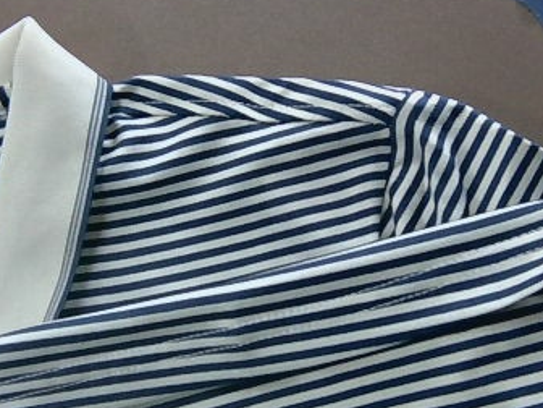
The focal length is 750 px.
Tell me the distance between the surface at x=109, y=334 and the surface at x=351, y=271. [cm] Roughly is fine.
9
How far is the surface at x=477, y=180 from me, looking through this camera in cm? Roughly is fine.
26
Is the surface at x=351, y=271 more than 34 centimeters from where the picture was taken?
no
